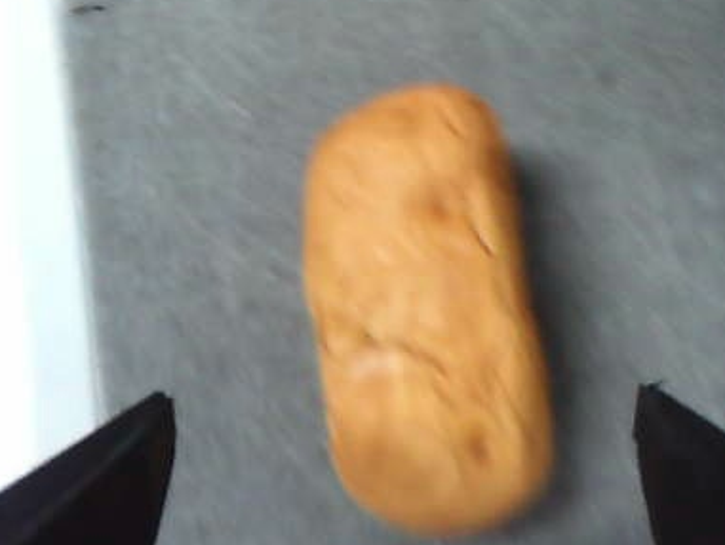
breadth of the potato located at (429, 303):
1.8 in.
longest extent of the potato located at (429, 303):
3.7 in.
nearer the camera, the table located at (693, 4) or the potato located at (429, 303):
The potato.
